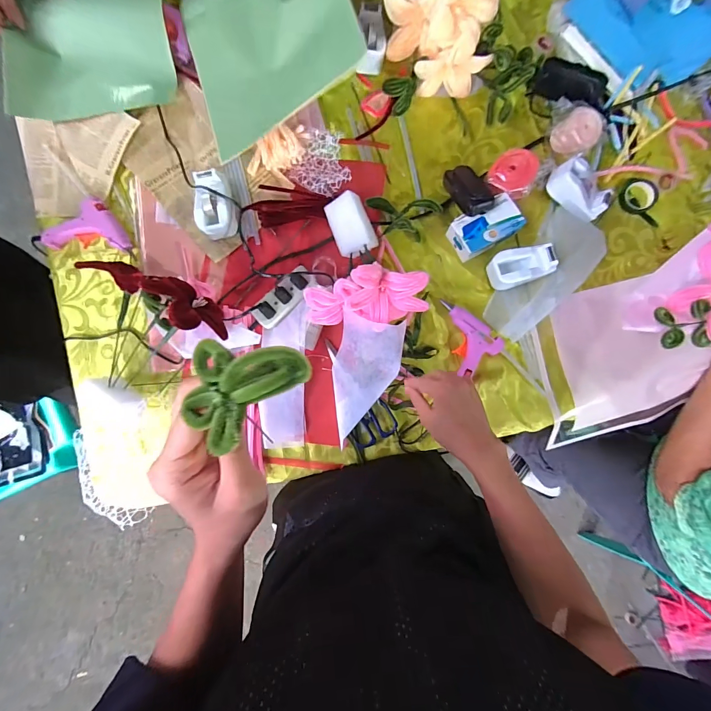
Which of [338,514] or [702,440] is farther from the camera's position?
[702,440]

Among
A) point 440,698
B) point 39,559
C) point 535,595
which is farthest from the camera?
point 39,559

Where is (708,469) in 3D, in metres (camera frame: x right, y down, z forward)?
(0.604, 0.195, 0.610)

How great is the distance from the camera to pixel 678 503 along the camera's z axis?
63.1 centimetres

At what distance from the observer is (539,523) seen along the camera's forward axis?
1.212ft

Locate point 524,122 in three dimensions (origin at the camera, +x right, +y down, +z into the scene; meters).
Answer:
(0.292, -0.404, 0.618)

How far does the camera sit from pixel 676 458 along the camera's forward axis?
63.8 cm

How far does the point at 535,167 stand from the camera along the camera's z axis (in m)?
0.559

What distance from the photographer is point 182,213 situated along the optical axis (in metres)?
0.589

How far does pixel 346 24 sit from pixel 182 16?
12.44 inches

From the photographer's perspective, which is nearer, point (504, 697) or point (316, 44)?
point (504, 697)

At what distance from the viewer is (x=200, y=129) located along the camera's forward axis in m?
0.593

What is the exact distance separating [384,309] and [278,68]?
1.277ft

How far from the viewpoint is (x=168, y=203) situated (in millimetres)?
586

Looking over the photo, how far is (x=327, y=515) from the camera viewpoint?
0.384 metres

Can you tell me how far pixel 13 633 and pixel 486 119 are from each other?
2.004m

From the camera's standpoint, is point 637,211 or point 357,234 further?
point 637,211

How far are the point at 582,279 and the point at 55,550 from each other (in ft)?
5.749

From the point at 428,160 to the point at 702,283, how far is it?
43.9 cm

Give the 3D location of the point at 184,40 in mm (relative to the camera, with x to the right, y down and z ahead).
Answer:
(-283, -520, 588)

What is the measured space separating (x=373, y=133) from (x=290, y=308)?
13.46 inches

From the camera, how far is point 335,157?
607 mm

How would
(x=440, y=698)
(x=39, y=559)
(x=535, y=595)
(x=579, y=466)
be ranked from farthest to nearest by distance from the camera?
(x=39, y=559), (x=579, y=466), (x=535, y=595), (x=440, y=698)
